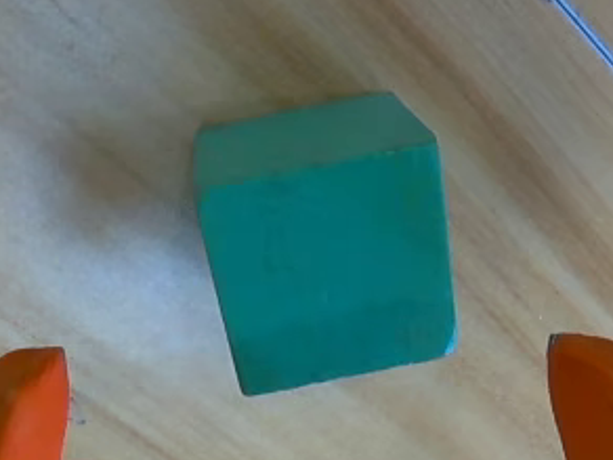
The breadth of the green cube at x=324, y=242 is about 4.0 centimetres.
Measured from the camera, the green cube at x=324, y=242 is 13.8 centimetres away.
